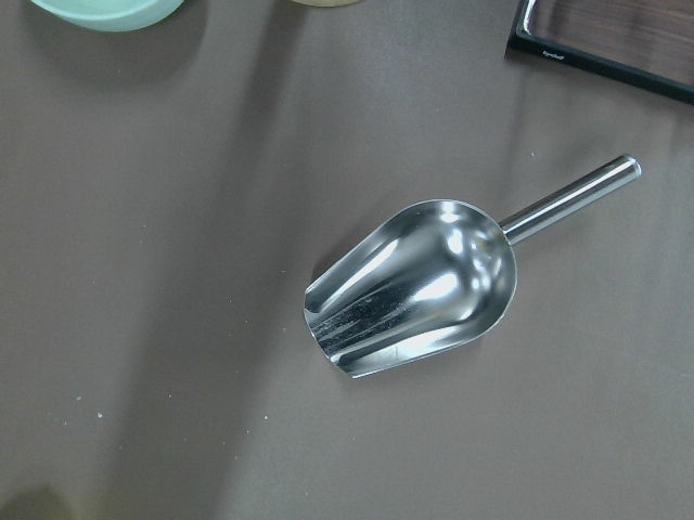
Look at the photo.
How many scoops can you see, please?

There is one scoop.

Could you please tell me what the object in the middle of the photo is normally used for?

It is normally used for scooping up loose things such as ice, flour or grain.

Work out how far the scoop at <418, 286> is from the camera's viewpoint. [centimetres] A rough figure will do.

Its depth is about 34 centimetres.

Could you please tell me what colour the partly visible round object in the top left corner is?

Pale mint green.

